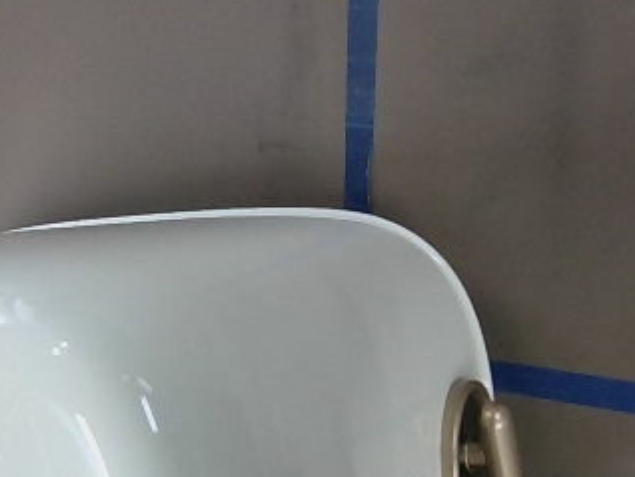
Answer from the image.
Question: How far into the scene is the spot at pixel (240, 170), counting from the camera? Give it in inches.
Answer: Depth: 12.6 in.

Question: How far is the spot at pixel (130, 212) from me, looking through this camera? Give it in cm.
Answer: It's roughly 34.5 cm from the lens.

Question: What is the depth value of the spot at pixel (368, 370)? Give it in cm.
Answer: I'd say 20.9 cm.

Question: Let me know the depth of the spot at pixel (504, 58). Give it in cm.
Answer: Around 27.6 cm.

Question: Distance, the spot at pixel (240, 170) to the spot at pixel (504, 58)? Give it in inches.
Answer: Just about 3.9 in.

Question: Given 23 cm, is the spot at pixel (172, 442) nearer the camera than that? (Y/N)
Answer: Y

